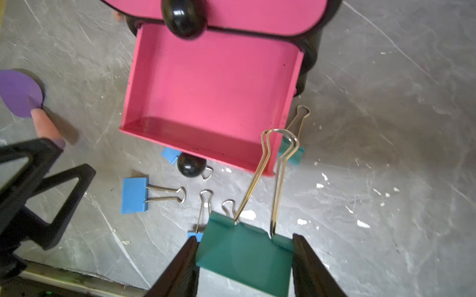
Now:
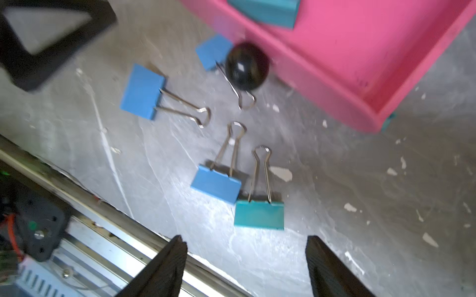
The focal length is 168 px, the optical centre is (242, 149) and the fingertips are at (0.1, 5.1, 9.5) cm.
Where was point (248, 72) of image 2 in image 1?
[193, 167]
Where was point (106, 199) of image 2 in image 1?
[129, 283]
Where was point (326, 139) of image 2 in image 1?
[269, 179]
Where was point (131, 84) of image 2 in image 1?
[124, 191]
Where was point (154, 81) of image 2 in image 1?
[140, 183]
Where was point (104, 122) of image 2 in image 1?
[112, 224]
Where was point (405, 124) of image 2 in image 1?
[315, 149]
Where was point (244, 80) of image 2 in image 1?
[192, 172]
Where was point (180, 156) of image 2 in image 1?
[173, 229]
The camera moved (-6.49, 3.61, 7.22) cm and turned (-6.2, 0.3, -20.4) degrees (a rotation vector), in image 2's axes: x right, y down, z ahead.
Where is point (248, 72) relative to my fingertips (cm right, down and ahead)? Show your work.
Same point in image 1: (193, 167)
Lens distortion: small, but non-square pixels can throw off triangulation
Estimated depth ≈ 11.1 cm
Right of the camera ≈ 0.4 cm
Down from the camera ≈ -4.8 cm
From the fingertips = (right, down, depth) - fingertips = (0.4, -4.8, 11.1) - (0.1, 5.1, 9.5) = (0.3, -9.9, 1.6) cm
Is that point where the fingertips would close? no
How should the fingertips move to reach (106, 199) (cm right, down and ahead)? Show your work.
Same point in image 1: (129, 283)
Lens distortion: small, but non-square pixels can throw off triangulation
Estimated depth ≈ 21.0 cm
Right of the camera ≈ -17.1 cm
Down from the camera ≈ 5.9 cm
From the fingertips = (right, down, depth) - fingertips = (-17.1, 5.9, 21.0) - (0.1, 5.1, 9.5) = (-17.2, 0.8, 11.5) cm
Is that point where the fingertips would close? no
